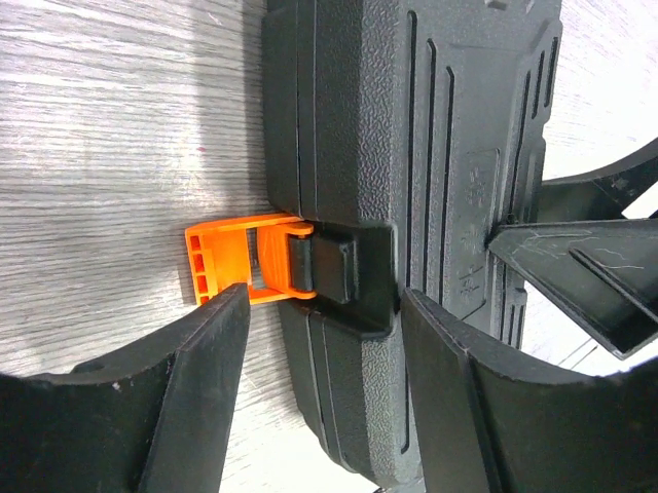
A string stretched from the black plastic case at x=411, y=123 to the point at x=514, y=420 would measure 10.3 centimeters.
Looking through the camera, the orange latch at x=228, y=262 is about 16.5 centimeters away.
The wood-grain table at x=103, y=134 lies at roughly 13.3 centimeters from the camera.
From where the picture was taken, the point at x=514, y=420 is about 6.0 centimeters away.
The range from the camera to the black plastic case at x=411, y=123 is 13.7 centimeters.
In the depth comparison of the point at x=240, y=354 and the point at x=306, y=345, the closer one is the point at x=240, y=354.
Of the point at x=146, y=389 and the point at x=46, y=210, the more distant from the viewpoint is the point at x=46, y=210.
